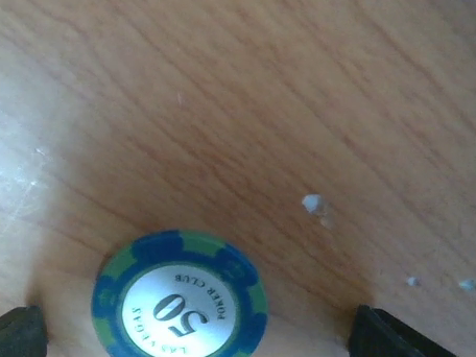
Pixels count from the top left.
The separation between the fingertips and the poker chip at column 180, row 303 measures 0.9 cm.
